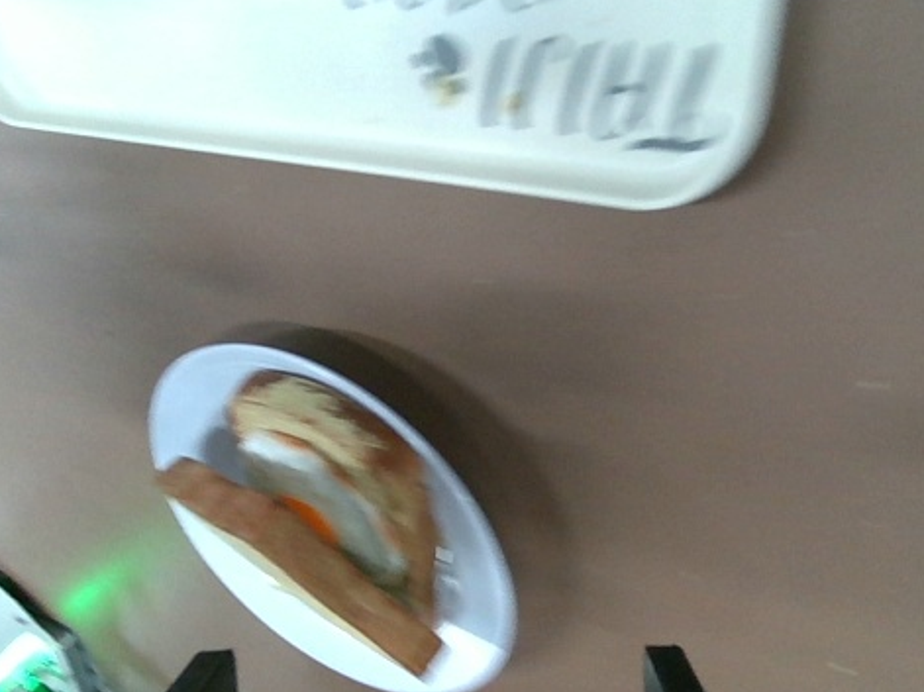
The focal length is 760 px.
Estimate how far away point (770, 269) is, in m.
0.244
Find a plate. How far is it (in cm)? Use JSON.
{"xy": [569, 57], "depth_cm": 23.7}
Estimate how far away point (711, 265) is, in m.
0.253
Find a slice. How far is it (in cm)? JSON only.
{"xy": [246, 518], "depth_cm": 32.6}
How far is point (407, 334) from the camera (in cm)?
33.3
